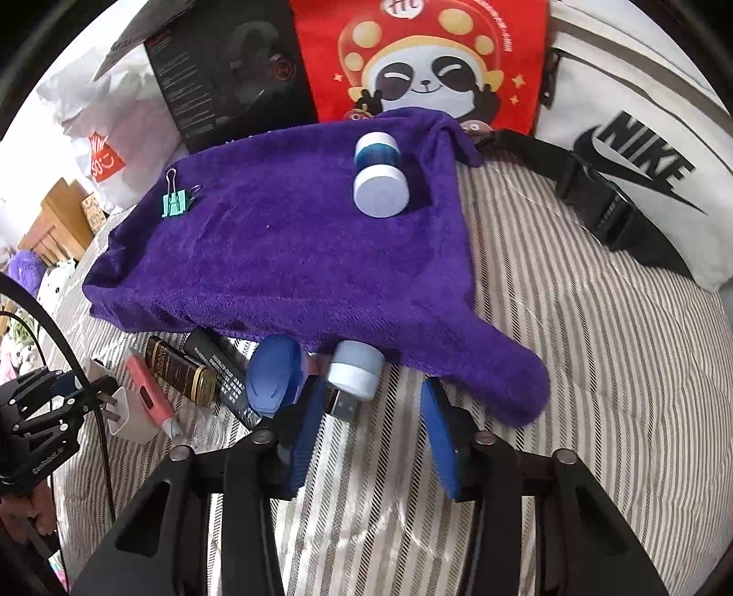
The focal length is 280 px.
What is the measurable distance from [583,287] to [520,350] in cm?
9.2

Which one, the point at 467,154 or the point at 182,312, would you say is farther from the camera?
the point at 467,154

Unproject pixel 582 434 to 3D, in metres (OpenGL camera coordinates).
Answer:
(0.106, -0.062, -0.103)

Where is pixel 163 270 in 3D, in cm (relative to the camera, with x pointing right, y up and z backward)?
(-18.4, 3.6, -19.7)

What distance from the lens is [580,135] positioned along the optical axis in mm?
167

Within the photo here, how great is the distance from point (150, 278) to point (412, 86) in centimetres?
29.6

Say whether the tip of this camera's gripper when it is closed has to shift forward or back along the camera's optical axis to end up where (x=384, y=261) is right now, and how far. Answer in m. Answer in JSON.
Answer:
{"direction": "forward", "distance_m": 0.038}

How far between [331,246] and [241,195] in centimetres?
13.3

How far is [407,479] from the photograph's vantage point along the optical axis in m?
0.108

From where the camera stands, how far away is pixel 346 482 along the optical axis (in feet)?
0.364

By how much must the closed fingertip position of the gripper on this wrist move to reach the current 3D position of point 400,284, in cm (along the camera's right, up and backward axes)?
(1.4, 5.2, -2.8)

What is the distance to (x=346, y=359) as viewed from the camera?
116 mm

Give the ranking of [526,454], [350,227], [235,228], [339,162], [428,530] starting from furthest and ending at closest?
[339,162] > [235,228] > [350,227] > [428,530] > [526,454]

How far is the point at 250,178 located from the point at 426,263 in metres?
0.210

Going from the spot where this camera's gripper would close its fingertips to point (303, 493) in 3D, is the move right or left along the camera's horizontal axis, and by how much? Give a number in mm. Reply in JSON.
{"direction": "left", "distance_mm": 34}

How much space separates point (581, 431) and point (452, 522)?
0.257ft

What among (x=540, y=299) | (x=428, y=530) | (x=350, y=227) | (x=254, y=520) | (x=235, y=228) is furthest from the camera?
(x=235, y=228)

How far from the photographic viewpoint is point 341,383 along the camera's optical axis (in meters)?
0.113

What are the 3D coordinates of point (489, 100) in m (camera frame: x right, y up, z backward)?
(0.111, 0.200, -0.194)

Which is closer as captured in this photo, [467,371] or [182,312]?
[467,371]

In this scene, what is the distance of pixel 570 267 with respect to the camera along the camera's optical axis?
0.156 m

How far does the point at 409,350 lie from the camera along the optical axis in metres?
0.120

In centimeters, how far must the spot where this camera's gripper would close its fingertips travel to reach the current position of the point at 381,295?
5.2

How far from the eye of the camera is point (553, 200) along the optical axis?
0.192 m

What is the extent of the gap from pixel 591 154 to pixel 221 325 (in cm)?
32.0

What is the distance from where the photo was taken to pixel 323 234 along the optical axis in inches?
7.31
